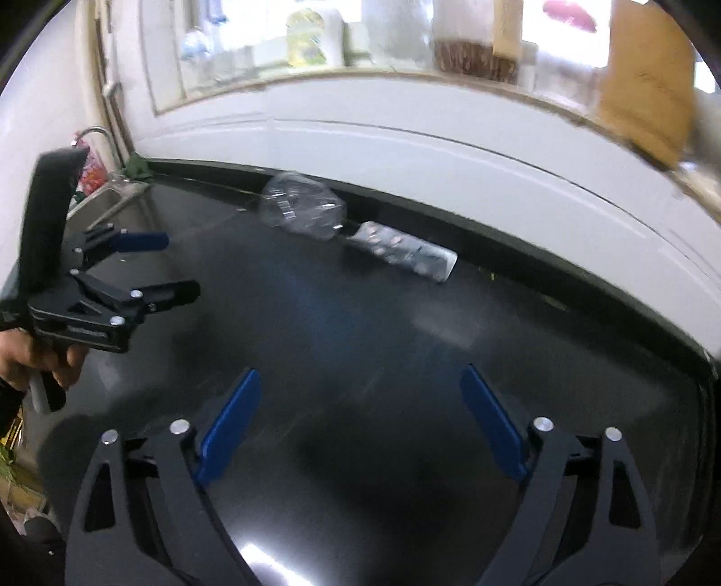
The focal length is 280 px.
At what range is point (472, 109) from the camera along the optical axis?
0.173 meters

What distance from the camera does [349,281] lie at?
253 mm

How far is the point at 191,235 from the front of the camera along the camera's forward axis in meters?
0.320

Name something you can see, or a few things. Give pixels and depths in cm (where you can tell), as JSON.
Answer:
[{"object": "blister pack", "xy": [406, 255], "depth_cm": 24.2}, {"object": "white tiled wall", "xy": [406, 149], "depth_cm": 23.1}, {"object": "crumpled clear plastic bottle", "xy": [302, 212]}]

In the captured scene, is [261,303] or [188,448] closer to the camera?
[188,448]

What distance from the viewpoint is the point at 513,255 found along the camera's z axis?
0.222m

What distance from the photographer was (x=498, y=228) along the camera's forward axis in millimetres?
231

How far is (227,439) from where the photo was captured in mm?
76

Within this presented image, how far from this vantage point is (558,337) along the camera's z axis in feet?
0.660

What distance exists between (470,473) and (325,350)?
137 millimetres

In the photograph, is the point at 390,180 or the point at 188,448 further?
the point at 390,180

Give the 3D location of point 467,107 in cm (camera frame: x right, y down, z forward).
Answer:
(8.4, -15.2, 17.4)

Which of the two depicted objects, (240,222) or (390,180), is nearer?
(390,180)

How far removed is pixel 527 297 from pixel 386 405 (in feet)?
0.552

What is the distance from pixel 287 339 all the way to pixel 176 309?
0.133 metres

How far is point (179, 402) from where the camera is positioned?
0.564 ft

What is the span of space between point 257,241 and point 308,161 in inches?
4.48

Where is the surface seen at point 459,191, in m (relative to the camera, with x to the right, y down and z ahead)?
(0.089, -0.096, 0.230)
